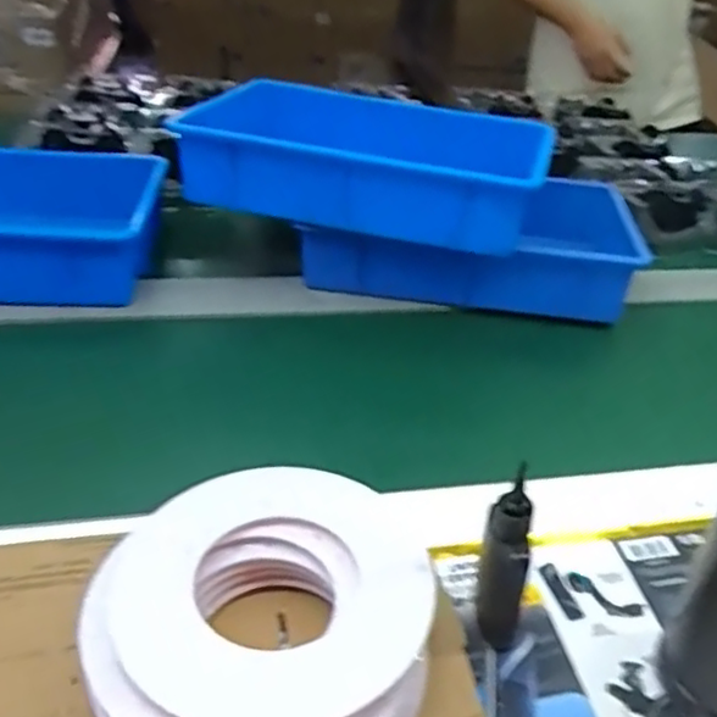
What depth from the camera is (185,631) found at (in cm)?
44.6

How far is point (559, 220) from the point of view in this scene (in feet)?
3.408

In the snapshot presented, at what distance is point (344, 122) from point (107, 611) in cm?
71.2

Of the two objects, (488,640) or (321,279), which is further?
(321,279)

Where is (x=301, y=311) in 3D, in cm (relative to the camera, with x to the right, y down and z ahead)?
(-6.5, -5.6, 88.4)

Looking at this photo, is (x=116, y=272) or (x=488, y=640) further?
(x=116, y=272)

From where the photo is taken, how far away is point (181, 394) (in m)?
0.942

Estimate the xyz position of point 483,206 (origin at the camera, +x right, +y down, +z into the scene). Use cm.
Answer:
(13.4, -16.2, 78.0)

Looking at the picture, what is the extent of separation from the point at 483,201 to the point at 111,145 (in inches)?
23.03

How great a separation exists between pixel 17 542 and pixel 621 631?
0.442 m

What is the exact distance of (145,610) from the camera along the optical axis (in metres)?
0.451

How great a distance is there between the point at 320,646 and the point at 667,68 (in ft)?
5.237

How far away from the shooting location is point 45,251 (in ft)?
2.570

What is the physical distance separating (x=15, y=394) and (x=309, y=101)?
0.504 meters

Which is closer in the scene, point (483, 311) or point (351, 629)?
point (351, 629)

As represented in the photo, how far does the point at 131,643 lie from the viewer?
0.435 m

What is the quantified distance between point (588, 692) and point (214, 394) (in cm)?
57.0

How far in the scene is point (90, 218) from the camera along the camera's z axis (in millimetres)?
1043

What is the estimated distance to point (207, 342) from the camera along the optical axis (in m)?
0.869

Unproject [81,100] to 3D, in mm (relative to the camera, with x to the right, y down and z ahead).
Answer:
(-449, -422, 1235)

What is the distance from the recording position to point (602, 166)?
1182 mm

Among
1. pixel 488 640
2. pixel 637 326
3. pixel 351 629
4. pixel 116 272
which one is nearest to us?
pixel 351 629

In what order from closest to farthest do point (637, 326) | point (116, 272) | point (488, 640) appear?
point (488, 640), point (116, 272), point (637, 326)
